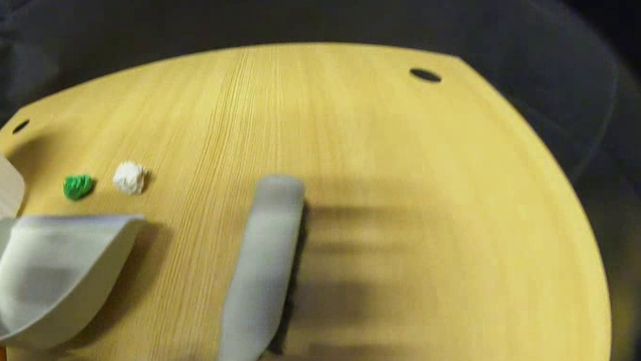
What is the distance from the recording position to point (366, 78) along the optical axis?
18.64 inches

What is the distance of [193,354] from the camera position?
16.9cm

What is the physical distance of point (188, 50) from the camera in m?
0.533

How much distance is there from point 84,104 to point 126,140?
230 mm

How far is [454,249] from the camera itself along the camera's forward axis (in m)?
0.253

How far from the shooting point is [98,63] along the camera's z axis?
50.4 cm

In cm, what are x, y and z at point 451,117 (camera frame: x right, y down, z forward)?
(18.9, -11.1, 41.2)

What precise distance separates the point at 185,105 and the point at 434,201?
34.6cm

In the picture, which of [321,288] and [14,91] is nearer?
[321,288]

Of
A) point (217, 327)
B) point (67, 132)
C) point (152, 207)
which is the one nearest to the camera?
point (217, 327)

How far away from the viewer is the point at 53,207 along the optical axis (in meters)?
0.276

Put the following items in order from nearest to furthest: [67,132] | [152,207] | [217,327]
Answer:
[217,327]
[152,207]
[67,132]

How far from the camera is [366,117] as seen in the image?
1.268 ft

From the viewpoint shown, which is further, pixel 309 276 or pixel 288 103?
pixel 288 103

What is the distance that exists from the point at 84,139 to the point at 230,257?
1.117 ft

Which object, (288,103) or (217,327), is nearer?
(217,327)

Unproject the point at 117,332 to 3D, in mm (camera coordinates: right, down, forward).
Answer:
(-152, 127, 174)

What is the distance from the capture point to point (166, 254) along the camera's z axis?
0.232 meters

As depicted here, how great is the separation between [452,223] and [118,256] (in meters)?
0.282

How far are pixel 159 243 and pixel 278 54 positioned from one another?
44.4cm

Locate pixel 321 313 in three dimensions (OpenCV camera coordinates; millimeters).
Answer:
(4, 104, 204)

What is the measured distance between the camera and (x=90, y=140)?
0.369 m

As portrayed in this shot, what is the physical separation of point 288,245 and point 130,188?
0.184 metres
